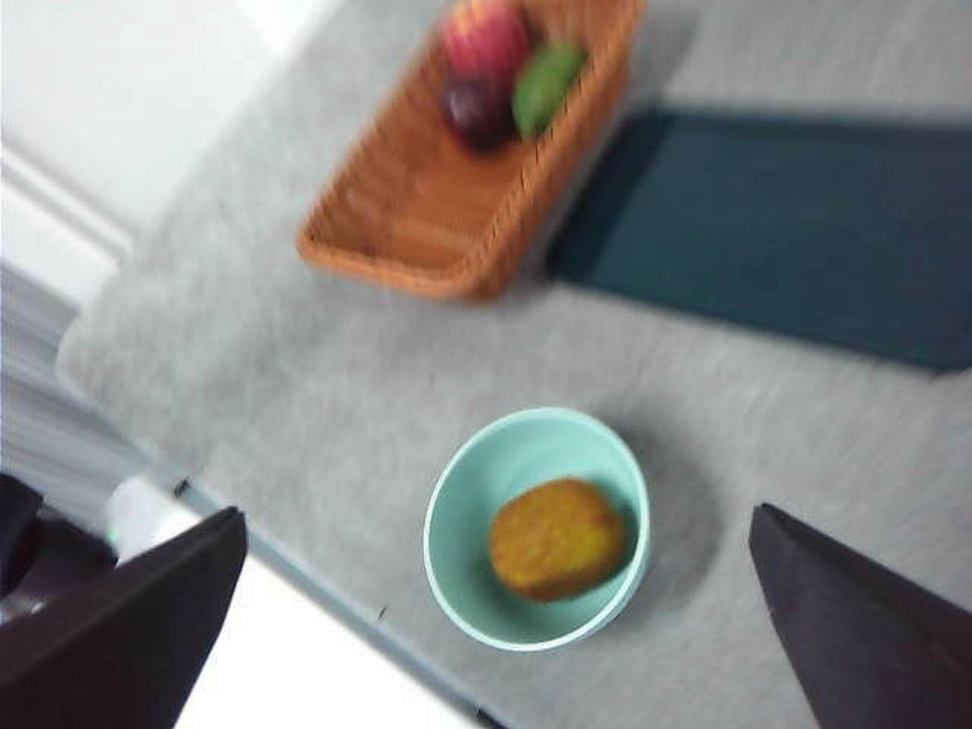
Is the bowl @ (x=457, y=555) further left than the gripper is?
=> yep
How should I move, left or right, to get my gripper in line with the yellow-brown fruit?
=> right
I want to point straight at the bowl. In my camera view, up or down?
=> down
